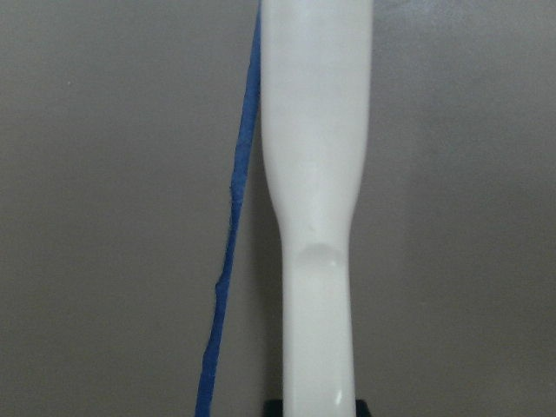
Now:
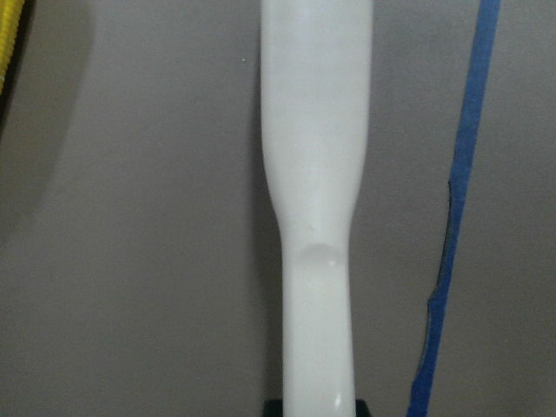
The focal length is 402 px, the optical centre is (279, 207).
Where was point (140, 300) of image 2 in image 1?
out of view
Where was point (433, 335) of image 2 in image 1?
[219, 313]
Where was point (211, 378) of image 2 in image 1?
[46, 357]
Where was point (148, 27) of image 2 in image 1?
out of view
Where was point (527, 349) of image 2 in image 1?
hidden
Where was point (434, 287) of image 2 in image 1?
[220, 274]
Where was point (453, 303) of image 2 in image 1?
[233, 286]
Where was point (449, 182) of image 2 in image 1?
[230, 187]
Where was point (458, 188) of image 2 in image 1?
[236, 192]
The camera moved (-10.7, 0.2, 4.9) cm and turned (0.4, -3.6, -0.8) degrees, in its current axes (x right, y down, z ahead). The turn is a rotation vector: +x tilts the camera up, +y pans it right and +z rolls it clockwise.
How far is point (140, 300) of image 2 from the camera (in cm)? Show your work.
Same point in image 1: out of view, so can't triangulate
Depth ≈ 25.3 cm
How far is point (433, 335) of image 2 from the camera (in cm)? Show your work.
Same point in image 1: (219, 313)
Lens distortion: small
Corrected for the turn = (219, 313) rotated by (-0.4, 3.6, 0.8) degrees = (243, 315)
Disparity in x = 243 - 433 = -190 px
Pixels from centre = 243 - 279 = -36 px
Depth = (focal length · move right - pixels from centre · move ahead) / disparity = (402 · (-10.7) - (-36) · 4.9) / (-190) = (-4301.4 - (-176.4)) / (-190) = -4125 / (-190) = 21.7 cm
